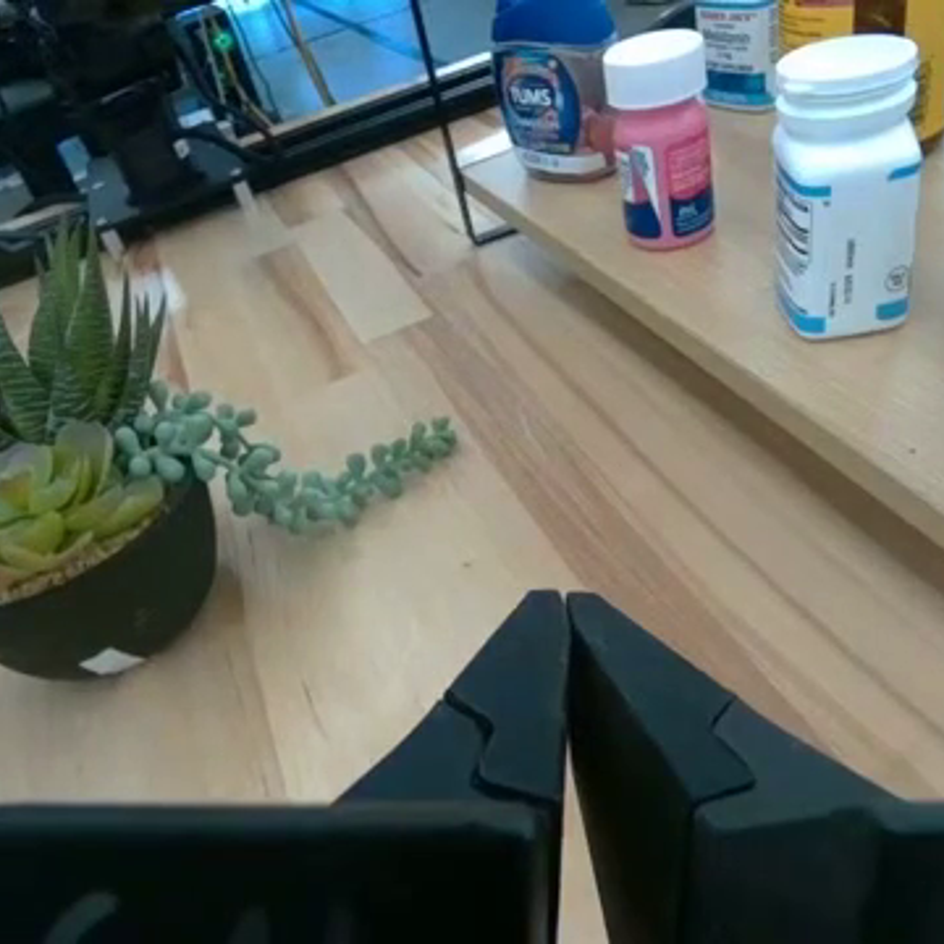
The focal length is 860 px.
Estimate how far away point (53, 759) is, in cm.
28.2
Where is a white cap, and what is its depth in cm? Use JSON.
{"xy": [656, 64], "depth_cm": 31.9}
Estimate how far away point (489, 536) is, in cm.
31.9
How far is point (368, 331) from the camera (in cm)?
46.4
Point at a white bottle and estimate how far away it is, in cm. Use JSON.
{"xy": [848, 148], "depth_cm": 24.8}
